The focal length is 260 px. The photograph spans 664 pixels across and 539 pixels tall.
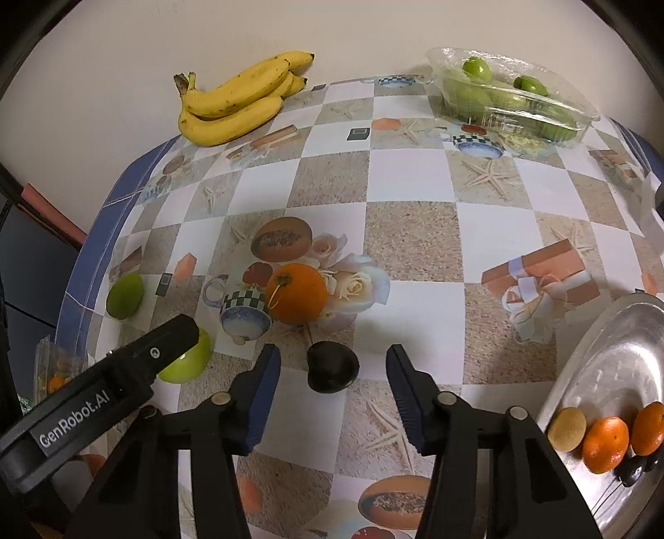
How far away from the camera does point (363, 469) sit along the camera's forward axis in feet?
0.385

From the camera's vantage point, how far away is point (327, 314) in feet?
0.526

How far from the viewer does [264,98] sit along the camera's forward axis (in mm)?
260

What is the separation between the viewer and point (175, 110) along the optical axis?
0.337 m

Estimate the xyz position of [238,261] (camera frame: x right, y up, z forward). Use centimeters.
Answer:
(-7.6, 2.0, 19.8)

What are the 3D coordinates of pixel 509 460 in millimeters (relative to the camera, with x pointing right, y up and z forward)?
(50, -50, 45)

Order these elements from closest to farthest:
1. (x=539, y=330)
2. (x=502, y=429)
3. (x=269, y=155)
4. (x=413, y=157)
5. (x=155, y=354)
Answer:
(x=502, y=429), (x=155, y=354), (x=539, y=330), (x=413, y=157), (x=269, y=155)

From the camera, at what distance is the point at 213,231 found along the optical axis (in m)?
0.221

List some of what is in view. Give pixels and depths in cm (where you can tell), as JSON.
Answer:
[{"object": "steel plate", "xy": [614, 373]}, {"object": "small dark fruit", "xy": [332, 367], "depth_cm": 12.6}, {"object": "orange", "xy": [297, 293], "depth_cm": 13.8}]

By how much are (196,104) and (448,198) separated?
34.2cm

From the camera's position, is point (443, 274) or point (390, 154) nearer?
point (443, 274)

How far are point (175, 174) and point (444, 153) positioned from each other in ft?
1.170

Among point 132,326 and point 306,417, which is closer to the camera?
point 306,417

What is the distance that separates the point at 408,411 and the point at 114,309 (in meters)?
0.281

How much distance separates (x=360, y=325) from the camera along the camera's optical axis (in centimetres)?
15.2

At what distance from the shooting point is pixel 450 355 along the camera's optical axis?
0.428 feet

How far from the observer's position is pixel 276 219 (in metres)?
0.203

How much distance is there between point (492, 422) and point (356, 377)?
0.263 ft
